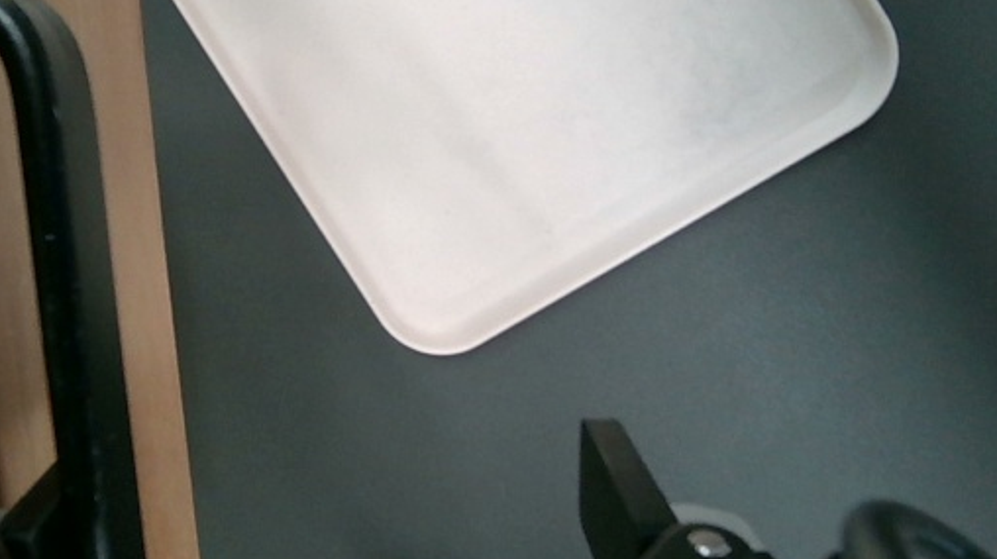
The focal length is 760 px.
In which lateral direction, left or right, does the thin black bar handle sit relative to the gripper?
1. right 2. left
2
In the gripper's frame of reference, is the thin black bar handle up or down from the jaws' axis, and how much?
1. up by 7.7 cm 2. down by 7.7 cm
1
